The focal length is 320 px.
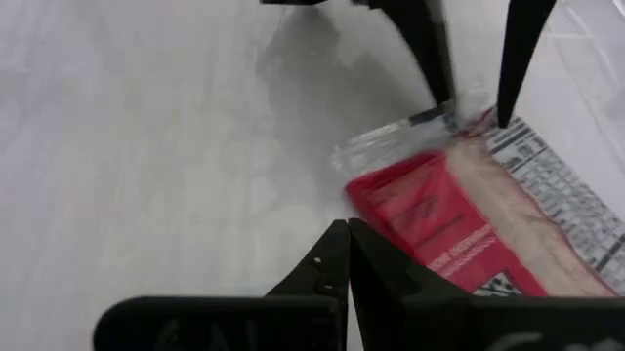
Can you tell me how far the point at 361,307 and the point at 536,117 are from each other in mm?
159

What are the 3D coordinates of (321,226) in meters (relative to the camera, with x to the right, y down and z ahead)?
(0.004, 0.021, 0.132)

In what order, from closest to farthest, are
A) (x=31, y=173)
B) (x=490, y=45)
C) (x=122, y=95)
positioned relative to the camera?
(x=31, y=173), (x=122, y=95), (x=490, y=45)

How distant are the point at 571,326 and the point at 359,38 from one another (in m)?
0.176

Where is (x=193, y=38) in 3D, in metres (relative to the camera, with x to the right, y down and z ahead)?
(-0.063, -0.073, 0.165)

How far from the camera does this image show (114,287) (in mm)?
112

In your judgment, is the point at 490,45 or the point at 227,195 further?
the point at 490,45

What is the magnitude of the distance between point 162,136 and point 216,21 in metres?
0.076

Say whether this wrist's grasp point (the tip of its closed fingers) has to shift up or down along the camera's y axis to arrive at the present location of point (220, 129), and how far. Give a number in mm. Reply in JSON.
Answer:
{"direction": "up", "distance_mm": 40}

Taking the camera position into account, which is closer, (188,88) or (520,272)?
(520,272)

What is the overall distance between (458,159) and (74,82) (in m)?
0.184

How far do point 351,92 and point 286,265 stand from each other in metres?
0.094

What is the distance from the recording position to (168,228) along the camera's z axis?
12.3cm

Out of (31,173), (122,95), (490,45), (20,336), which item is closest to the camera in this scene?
(20,336)

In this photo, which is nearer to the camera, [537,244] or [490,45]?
[537,244]

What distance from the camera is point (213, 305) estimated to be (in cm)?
3.5

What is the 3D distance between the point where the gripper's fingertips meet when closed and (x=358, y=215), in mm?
29

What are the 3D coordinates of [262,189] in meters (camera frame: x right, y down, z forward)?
(-0.022, 0.005, 0.135)

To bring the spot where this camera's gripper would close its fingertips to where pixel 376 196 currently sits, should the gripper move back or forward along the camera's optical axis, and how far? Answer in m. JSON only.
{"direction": "forward", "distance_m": 0.026}

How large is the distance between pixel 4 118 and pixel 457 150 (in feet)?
0.668

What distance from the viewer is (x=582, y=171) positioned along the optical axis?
0.163 meters

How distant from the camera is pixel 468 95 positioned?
0.168 m

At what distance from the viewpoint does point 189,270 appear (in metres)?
0.118

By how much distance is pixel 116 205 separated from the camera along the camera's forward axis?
124 millimetres

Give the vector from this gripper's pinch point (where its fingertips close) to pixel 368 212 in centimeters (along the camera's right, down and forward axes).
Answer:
(1.3, -0.4, 2.5)

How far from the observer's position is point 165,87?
15.0cm

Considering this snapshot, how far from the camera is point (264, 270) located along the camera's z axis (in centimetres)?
12.1
